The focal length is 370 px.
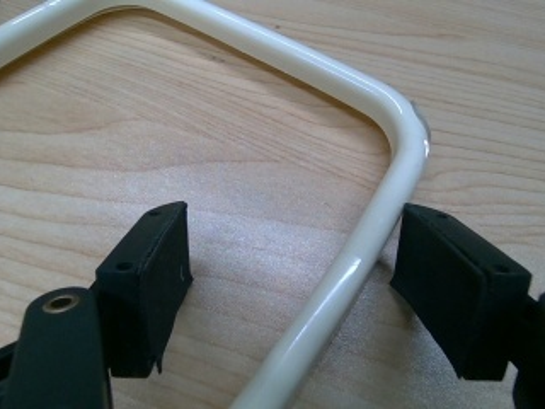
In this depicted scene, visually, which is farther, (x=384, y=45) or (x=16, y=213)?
(x=384, y=45)

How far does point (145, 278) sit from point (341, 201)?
0.239ft

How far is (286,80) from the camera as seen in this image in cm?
14.9

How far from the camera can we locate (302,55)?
0.447ft

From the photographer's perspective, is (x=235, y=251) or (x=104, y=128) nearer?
(x=235, y=251)

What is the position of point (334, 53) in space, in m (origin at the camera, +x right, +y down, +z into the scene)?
(0.026, -0.064, 0.158)

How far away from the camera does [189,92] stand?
0.143 metres

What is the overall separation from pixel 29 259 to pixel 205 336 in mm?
58

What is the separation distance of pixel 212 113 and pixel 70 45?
76mm

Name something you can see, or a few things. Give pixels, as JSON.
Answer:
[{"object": "loose cream ring", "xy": [377, 212]}]

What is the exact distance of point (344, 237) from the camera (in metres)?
0.114

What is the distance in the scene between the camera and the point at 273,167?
0.414 ft

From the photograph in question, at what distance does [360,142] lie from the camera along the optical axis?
0.133 meters

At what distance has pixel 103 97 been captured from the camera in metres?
0.141

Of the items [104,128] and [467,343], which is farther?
[104,128]

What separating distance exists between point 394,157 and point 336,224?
2.8 centimetres

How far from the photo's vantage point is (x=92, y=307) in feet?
0.196

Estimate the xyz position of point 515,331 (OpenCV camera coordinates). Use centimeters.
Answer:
(4.3, 2.3, 6.7)
